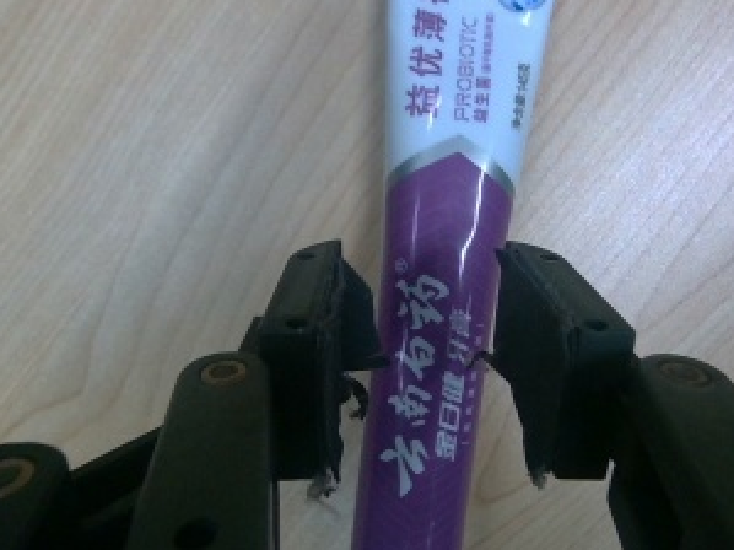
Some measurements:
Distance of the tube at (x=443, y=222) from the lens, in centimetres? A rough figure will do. 13 cm from the camera.
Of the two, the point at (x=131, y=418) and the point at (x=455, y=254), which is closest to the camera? The point at (x=455, y=254) is the nearer one.
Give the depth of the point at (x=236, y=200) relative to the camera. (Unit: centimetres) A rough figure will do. 15 cm, roughly.
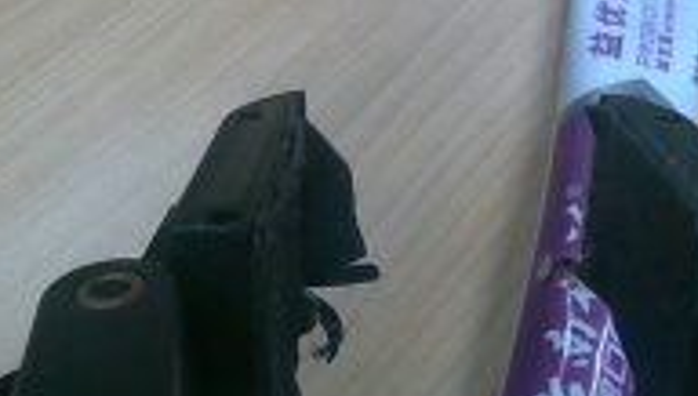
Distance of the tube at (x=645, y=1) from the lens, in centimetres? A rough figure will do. 20 cm from the camera.
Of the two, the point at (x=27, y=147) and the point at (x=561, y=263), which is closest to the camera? The point at (x=561, y=263) is the nearer one.
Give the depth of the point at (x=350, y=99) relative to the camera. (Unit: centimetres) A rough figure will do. 21 cm, roughly.
